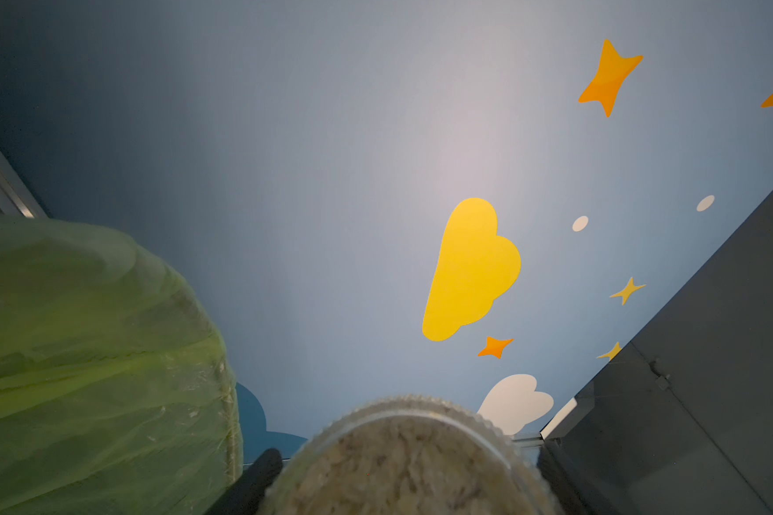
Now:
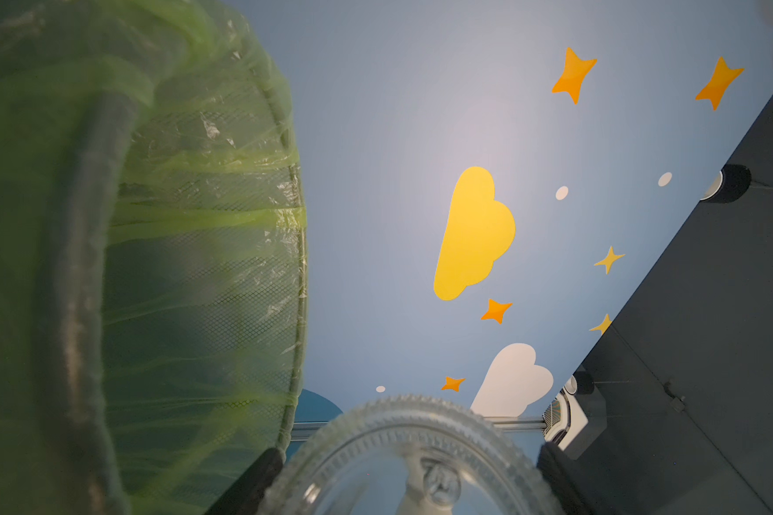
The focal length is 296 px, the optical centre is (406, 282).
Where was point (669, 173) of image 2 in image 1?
[712, 196]
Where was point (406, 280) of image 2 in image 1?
[388, 325]
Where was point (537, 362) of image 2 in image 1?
[538, 388]
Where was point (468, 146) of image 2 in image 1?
[464, 174]
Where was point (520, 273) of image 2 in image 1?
[524, 310]
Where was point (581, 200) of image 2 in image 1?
[602, 230]
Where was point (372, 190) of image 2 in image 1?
[339, 231]
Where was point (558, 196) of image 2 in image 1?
[575, 227]
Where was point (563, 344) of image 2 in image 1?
[567, 371]
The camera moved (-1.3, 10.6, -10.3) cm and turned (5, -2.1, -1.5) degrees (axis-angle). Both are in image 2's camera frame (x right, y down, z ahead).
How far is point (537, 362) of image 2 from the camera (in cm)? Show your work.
Match in image 1: (538, 388)
Lens distortion: small
Without the rotation = (538, 388) rotated by (-5, 2.1, 1.5) degrees = (553, 424)
Disparity in y = 424 - 362 = 62 px
Pixels from centre = 424 - 282 = 142 px
Depth = (focal length × move down - pixels from centre × move ahead) / disparity = (296 × 10.6 - 142 × (-10.3)) / 62 = (3137.6 - (-1462.6)) / 62 = 4600.2 / 62 = 74.2 cm
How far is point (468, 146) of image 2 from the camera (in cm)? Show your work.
Match in image 1: (464, 174)
Lens distortion: small, but non-square pixels can throw off triangulation
Estimated depth ≈ 43.6 cm
